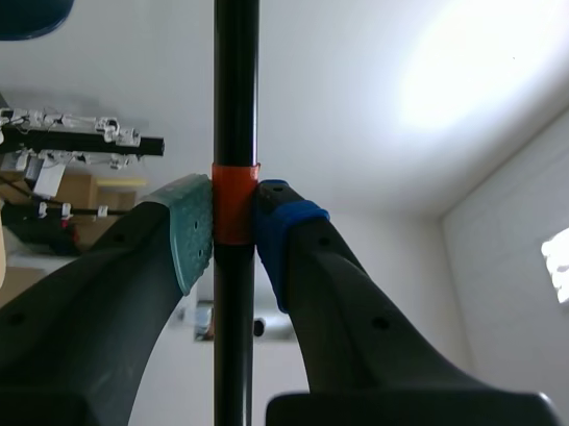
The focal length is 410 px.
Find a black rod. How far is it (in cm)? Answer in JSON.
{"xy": [236, 58], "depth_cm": 10.8}
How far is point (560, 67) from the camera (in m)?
1.696
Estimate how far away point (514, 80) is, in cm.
174.3
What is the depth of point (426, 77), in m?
1.698
